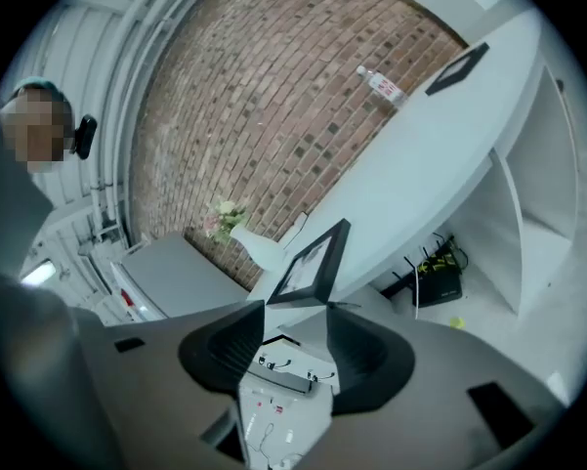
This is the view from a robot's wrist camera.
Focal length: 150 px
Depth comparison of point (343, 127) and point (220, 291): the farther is point (220, 291).
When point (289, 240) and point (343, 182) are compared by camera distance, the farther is point (289, 240).
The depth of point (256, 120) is 60.8 cm.
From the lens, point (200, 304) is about 79.9 cm away.
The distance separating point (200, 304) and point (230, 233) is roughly 65.8 cm.
